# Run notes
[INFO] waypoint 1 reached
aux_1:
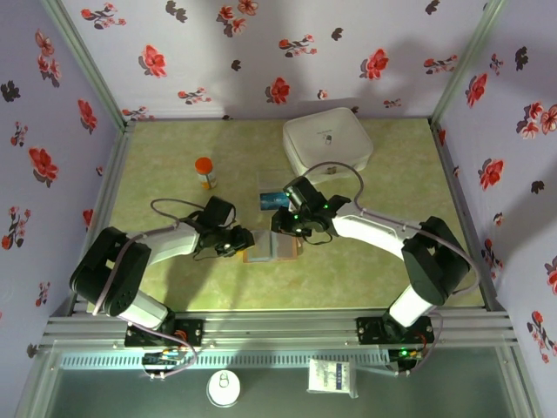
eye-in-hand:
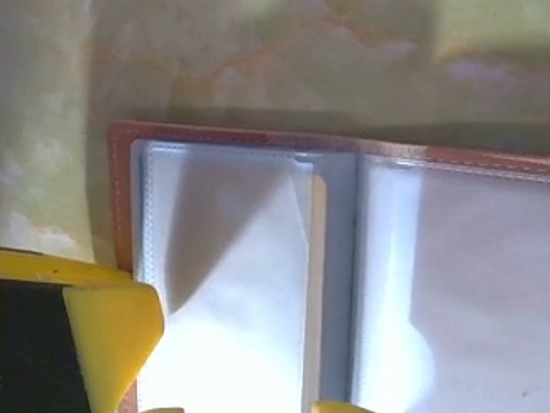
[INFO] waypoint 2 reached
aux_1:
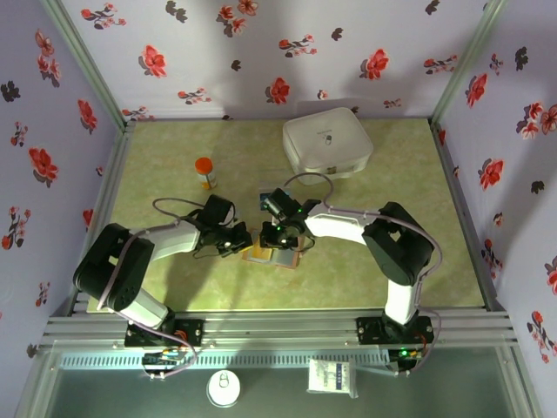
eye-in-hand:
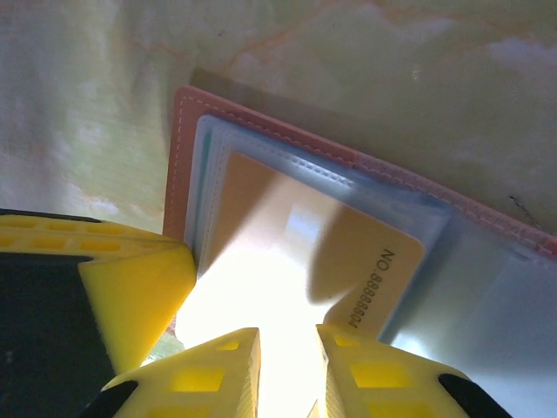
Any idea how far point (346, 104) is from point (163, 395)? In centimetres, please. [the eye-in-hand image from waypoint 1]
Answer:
10
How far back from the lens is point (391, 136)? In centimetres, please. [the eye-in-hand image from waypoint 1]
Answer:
16
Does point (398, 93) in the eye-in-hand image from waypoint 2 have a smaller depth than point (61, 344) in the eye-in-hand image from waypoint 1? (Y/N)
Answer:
Y
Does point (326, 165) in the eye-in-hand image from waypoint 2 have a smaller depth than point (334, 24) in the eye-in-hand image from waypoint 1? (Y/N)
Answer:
Y
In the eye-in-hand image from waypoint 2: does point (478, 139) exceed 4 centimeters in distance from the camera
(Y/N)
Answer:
Y
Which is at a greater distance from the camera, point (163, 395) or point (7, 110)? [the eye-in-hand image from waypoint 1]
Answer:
point (7, 110)
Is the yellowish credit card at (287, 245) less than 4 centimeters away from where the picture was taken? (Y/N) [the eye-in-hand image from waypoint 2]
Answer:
N
